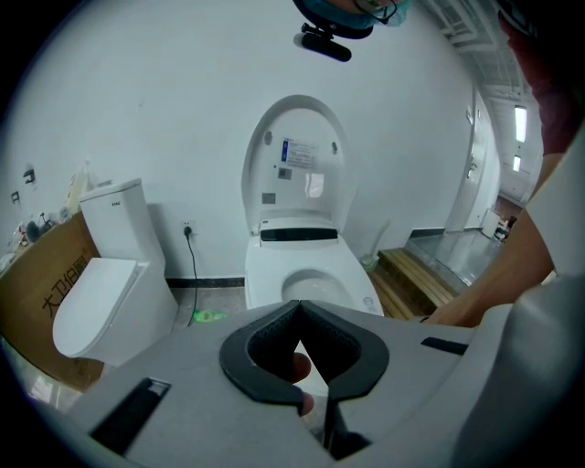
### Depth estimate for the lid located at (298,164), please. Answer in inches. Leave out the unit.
19.2

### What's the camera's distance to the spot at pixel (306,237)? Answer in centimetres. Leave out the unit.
49.6

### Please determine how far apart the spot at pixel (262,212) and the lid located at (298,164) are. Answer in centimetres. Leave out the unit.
22.8

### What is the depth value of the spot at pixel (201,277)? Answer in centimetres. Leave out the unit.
75.0

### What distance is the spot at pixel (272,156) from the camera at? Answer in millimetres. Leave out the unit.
457

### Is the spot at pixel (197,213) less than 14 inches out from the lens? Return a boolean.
false

